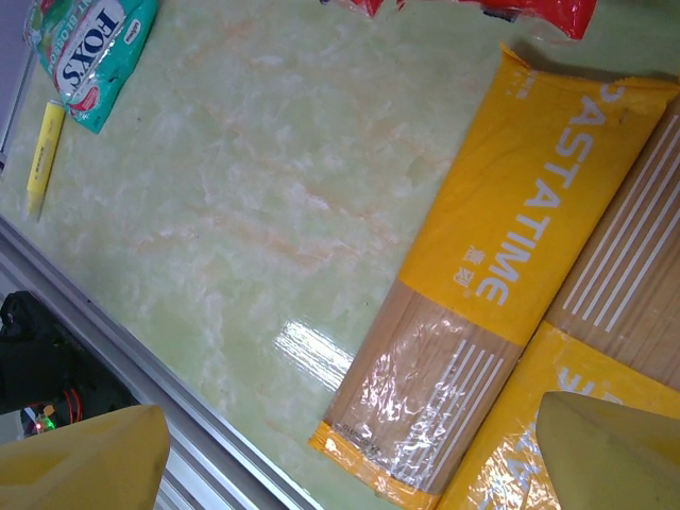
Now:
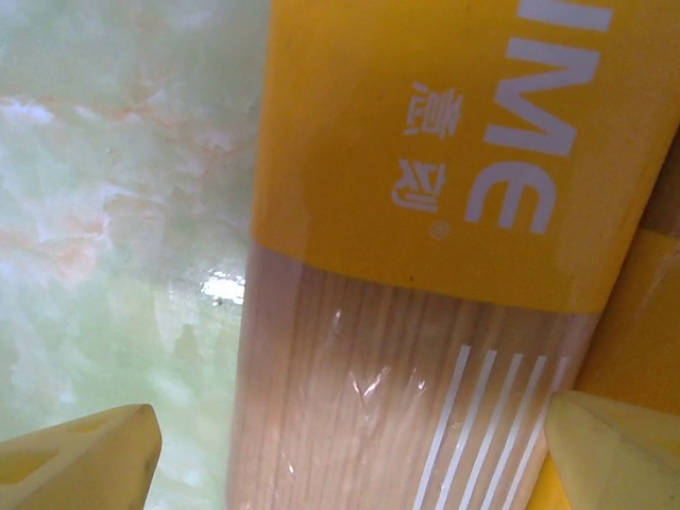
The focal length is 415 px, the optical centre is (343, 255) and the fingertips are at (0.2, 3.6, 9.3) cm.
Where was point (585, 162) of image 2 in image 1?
[520, 286]
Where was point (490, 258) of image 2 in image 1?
[481, 309]
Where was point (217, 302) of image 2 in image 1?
[366, 303]
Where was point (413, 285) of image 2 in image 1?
[453, 310]
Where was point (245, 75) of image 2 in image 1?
[413, 219]
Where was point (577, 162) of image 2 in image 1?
[517, 285]
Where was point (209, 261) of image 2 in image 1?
[369, 285]
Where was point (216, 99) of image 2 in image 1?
[398, 223]
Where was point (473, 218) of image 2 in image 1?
[478, 293]
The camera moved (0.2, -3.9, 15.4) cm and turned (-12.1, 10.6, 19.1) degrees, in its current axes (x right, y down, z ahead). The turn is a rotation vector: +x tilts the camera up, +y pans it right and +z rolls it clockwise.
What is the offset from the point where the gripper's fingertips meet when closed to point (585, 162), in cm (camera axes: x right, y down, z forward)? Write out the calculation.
Match in image 1: (520, 286)
Lens distortion: small
Without the rotation = (520, 286) rotated by (12.1, -10.6, -19.1) degrees = (425, 155)
Shift in x = 425 − 585 = -160 px
Pixels from centre = 425 − 343 = 82 px
Depth = (focal length × move right − pixels from centre × move ahead) / shift = (415 × 0.2 − 82 × 15.4) / (-160) = (83 − 1262.8) / (-160) = -1179.8 / (-160) = 7.4 cm
Right of the camera = (x − centre x) × depth / focal length = (585 − 343) × 7.4 / 415 = 4.3 cm
Down from the camera = (y − centre y) × depth / focal length = (162 − 255) × 7.4 / 415 = -1.7 cm
Offset = (right, down, depth) − fingertips = (4.3, -1.7, 7.4) − (0.2, 3.6, 9.3) = (4.1, -5.3, -1.9) cm
Is that point where the fingertips would close? no
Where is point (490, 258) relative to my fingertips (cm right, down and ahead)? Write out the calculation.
Match in image 1: (481, 309)
Lens distortion: small
Without the rotation = (481, 309) rotated by (12.1, -10.6, -19.1) degrees = (397, 188)
Shift in x = 397 − 490 = -93 px
Pixels from centre = 397 − 343 = 54 px
Depth = (focal length × move right − pixels from centre × move ahead) / shift = (415 × 0.2 − 54 × 15.4) / (-93) = (83 − 831.6) / (-93) = -748.6 / (-93) = 8.0 cm
Right of the camera = (x − centre x) × depth / focal length = (490 − 343) × 8.0 / 415 = 2.8 cm
Down from the camera = (y − centre y) × depth / focal length = (258 − 255) × 8.0 / 415 = 0.1 cm
Offset = (right, down, depth) − fingertips = (2.8, 0.1, 8.0) − (0.2, 3.6, 9.3) = (2.6, -3.5, -1.3) cm
Is that point where the fingertips would close? no
